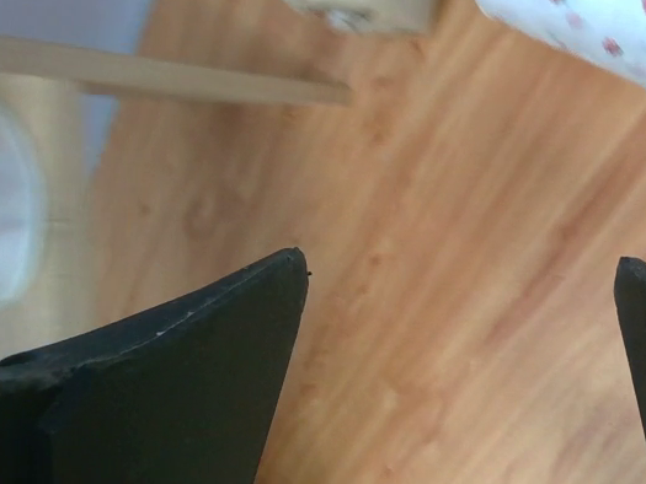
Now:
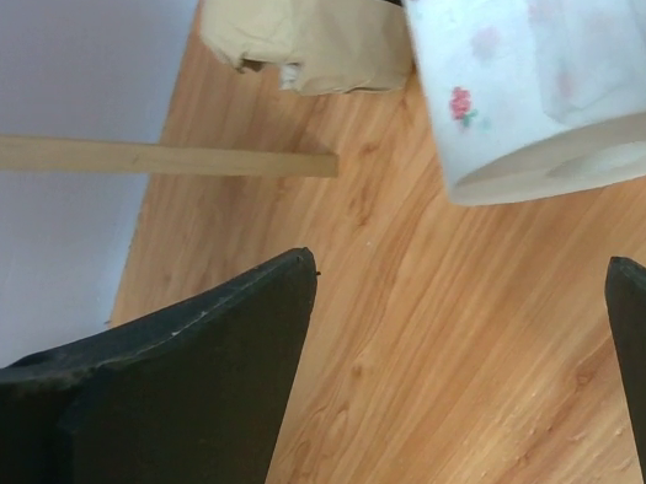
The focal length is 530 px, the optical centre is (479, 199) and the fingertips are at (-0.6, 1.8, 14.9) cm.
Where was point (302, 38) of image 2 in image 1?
out of view
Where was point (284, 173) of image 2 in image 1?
[294, 101]
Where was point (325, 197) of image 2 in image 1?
[336, 122]
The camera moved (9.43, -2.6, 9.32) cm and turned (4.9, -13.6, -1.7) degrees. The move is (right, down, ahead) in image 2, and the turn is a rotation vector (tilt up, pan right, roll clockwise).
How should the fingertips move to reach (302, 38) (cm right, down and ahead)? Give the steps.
In image 1: out of view, so can't triangulate
Depth ≈ 23.0 cm
Right of the camera = (x - centre x) * depth / focal length = (302 - 479) * 23.0 / 530 = -7.7 cm
Down from the camera = (y - centre y) * depth / focal length = (38 - 199) * 23.0 / 530 = -7.0 cm
Offset = (right, down, depth) - fingertips = (-7.7, -7.0, 23.0) - (-0.6, 1.8, 14.9) = (-7.1, -8.8, 8.1) cm
If I closed now, would that point be between the fingertips? no
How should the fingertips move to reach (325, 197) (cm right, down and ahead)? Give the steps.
In image 1: (336, 122)
Lens distortion: small
Without the rotation = (336, 122) rotated by (-4.9, 13.6, 1.7) degrees = (467, 168)
Shift in x = 467 - 325 = 142 px
Pixels from centre = 467 - 479 = -12 px
Depth = (focal length * move right - pixels from centre * move ahead) / shift = (530 * 9.43 - (-12) * 9.32) / 142 = (4997.9 - (-111.84)) / 142 = 5109.74 / 142 = 36.0 cm
Right of the camera = (x - centre x) * depth / focal length = (325 - 479) * 36.0 / 530 = -10.5 cm
Down from the camera = (y - centre y) * depth / focal length = (197 - 199) * 36.0 / 530 = -0.1 cm
Offset = (right, down, depth) - fingertips = (-10.5, -0.1, 36.0) - (-0.6, 1.8, 14.9) = (-9.9, -1.9, 21.1) cm
If I closed now, would that point be between the fingertips? no
